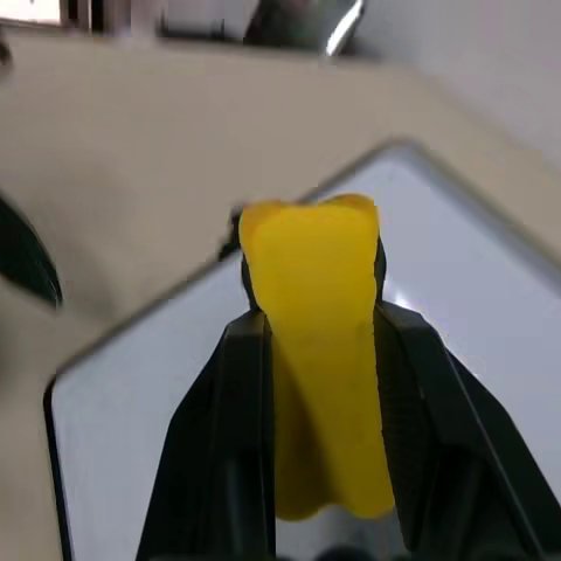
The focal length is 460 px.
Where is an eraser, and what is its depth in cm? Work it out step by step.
Position in the image: (316, 339)
Endpoints: (306, 205), (342, 506)
Apparent size = √((342 − 306)² + (506 − 205)²) = 303 px
True size ≈ 6.2 cm
Distance from the camera = focal length × true size ÷ apparent size = 460 × 6.2 ÷ 303 = 9.4 cm
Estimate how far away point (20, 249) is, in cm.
18.1
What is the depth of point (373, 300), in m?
0.095
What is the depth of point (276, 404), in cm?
9.2
